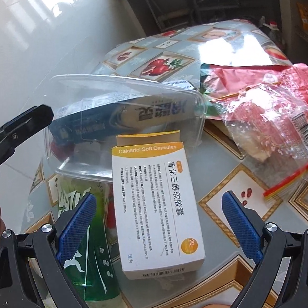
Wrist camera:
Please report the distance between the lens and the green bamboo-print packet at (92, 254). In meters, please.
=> 0.127 m
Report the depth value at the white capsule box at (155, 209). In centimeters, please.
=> 12.3 cm
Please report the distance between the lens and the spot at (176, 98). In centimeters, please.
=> 18.5 cm
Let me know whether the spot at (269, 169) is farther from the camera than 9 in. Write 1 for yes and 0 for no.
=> 0
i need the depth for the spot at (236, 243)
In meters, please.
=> 0.122 m
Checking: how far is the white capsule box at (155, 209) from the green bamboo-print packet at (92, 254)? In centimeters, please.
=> 8.2 cm
